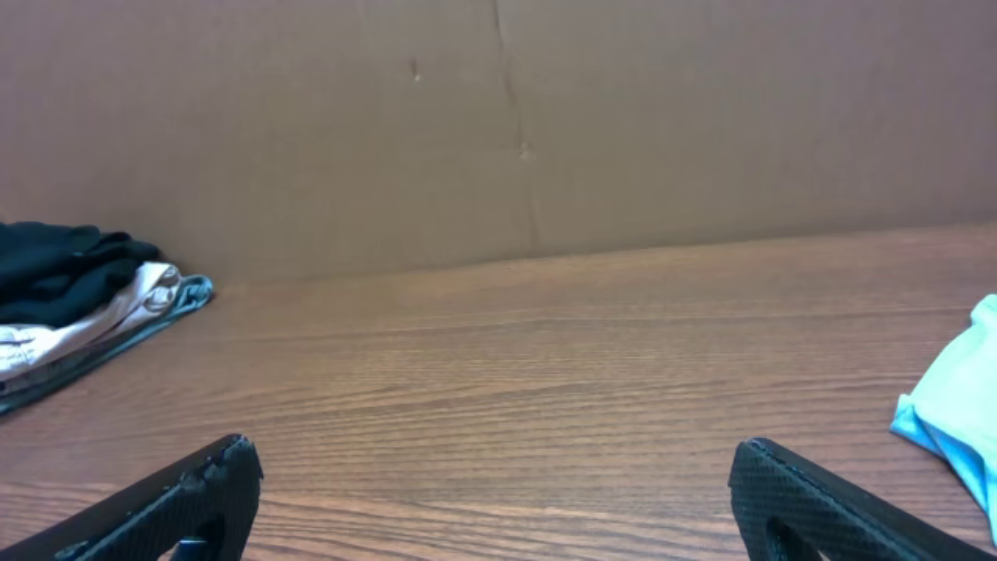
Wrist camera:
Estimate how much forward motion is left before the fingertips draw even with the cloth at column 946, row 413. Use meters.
0.162m.
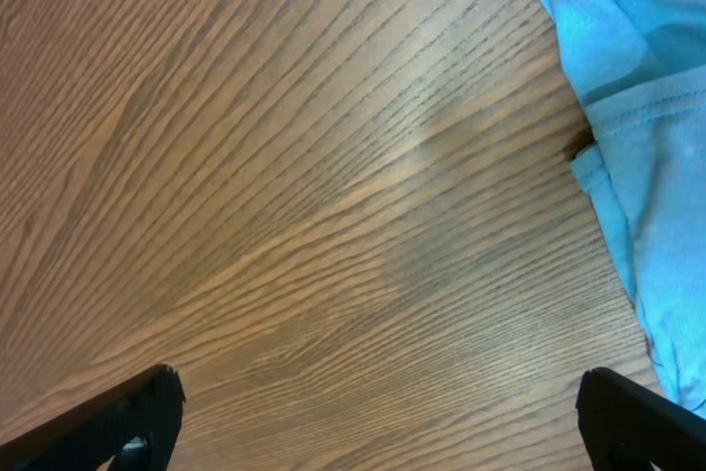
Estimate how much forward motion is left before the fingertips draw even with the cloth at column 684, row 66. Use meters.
0.112m.
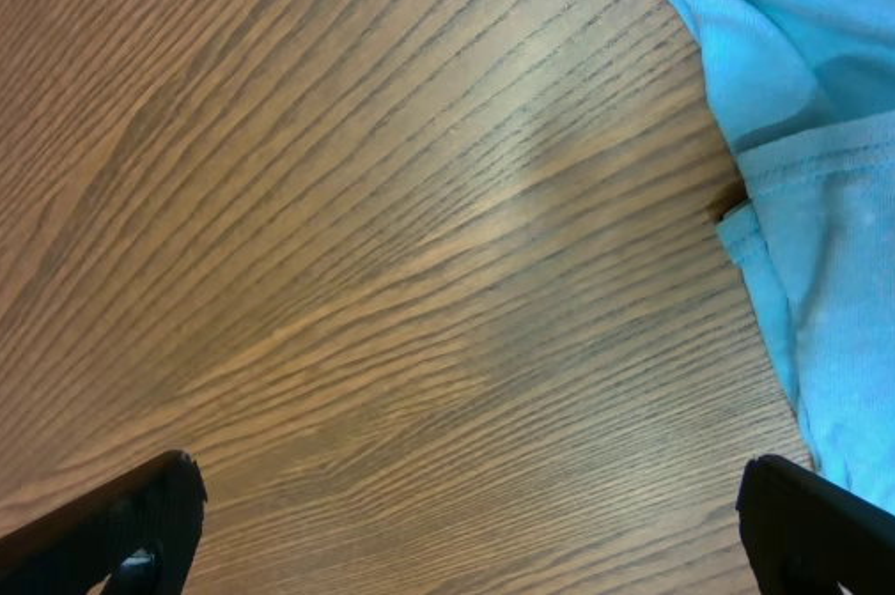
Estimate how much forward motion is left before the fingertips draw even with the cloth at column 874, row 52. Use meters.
0.117m.
